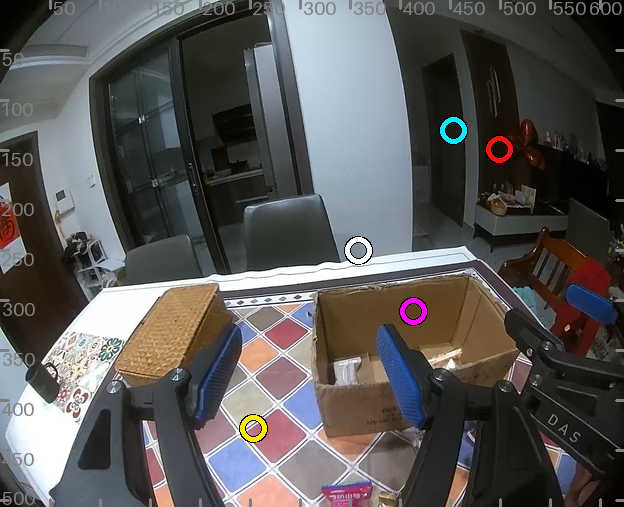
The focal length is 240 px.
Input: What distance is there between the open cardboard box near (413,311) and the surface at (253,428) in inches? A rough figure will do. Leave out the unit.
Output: 12
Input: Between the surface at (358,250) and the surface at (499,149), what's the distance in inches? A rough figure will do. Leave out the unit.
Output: 78
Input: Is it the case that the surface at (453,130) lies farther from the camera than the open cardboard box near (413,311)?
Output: yes
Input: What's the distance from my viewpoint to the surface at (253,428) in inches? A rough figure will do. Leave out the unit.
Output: 11
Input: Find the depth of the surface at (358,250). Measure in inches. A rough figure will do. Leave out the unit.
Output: 60
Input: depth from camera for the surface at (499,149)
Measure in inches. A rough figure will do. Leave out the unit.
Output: 66
